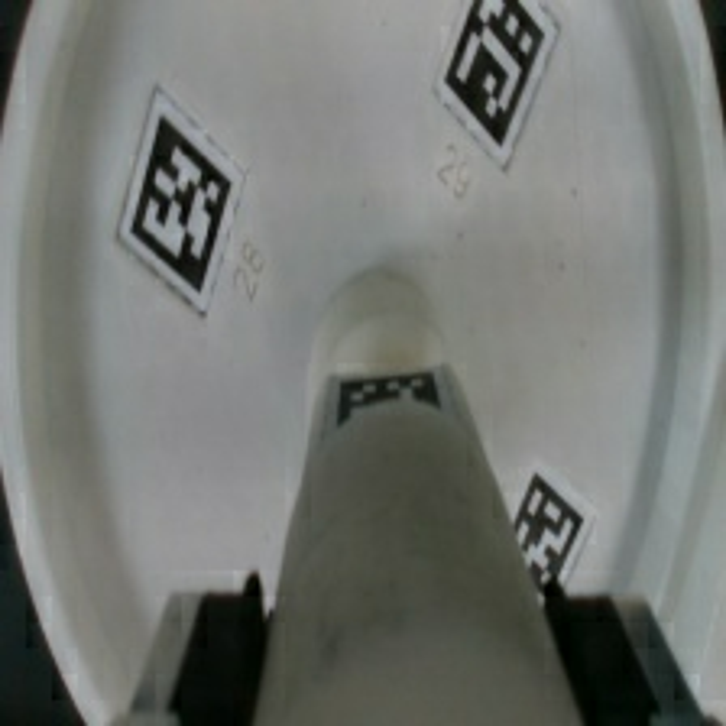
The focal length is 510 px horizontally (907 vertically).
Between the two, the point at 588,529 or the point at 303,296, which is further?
the point at 588,529

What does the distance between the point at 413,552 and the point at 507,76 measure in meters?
0.096

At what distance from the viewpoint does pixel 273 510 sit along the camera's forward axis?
156 millimetres

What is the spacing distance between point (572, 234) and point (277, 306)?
0.086m

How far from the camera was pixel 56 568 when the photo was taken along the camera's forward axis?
0.459ft

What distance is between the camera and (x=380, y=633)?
6.2 centimetres

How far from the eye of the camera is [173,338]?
14.4 cm

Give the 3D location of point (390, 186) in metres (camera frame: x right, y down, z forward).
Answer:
(0.006, -0.027, 0.142)

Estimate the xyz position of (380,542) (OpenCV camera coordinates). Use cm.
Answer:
(0.2, 1.5, 7.1)

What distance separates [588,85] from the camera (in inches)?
5.55

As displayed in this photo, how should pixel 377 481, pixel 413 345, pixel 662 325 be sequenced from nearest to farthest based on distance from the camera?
pixel 377 481 < pixel 413 345 < pixel 662 325

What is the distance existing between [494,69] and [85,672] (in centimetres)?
14.7

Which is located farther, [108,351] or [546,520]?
[546,520]

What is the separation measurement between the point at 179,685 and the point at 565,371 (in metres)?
0.122

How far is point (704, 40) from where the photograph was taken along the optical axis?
13.0 cm

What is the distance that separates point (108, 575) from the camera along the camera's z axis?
152mm

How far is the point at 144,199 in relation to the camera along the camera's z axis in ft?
0.448
